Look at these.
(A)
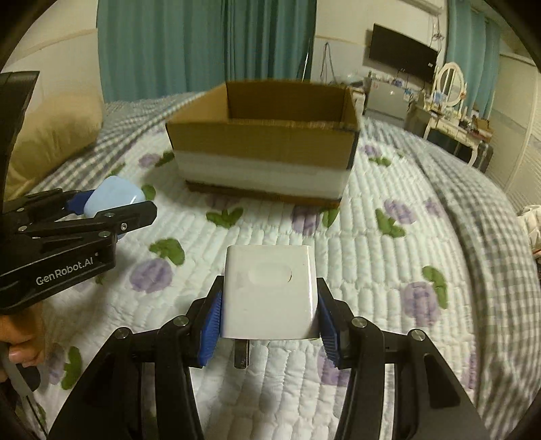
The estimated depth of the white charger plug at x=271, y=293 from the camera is 9.7 cm.
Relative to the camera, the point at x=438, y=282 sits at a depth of 16.2 cm.
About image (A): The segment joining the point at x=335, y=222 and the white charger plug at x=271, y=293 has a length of 16.6 cm.
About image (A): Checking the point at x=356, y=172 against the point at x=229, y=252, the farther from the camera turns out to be the point at x=356, y=172.
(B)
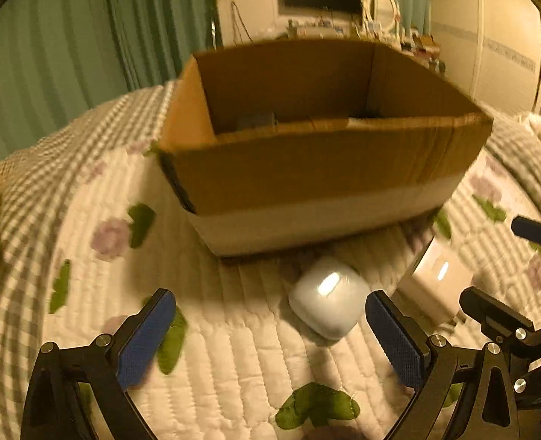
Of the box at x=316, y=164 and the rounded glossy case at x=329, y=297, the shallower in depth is the box.
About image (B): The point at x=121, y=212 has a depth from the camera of 18.2 cm.
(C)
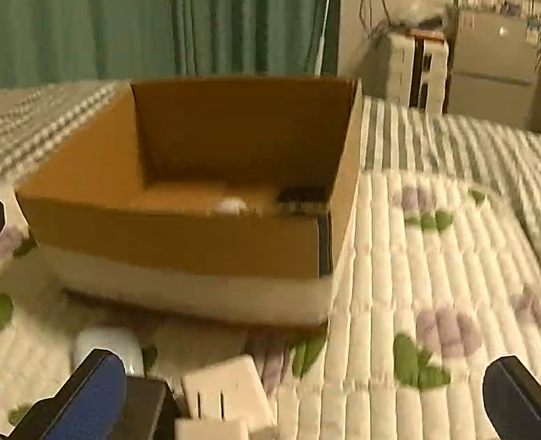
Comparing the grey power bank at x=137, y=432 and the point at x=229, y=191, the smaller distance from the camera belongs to the grey power bank at x=137, y=432.
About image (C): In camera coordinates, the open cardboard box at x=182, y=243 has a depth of 24.3 cm.
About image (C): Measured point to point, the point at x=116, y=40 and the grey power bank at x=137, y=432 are 185.0 cm apart.
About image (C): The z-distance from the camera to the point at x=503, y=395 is 8.5 cm.
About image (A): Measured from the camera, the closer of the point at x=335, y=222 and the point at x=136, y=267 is the point at x=136, y=267.
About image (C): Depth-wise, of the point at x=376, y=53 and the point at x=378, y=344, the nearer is the point at x=378, y=344.
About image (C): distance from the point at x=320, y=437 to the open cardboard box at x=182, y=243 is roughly 13.8 cm
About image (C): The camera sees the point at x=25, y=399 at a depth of 24.4 cm.
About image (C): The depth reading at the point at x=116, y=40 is 170.3 cm.
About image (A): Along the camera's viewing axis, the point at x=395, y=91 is 128.7 cm out.
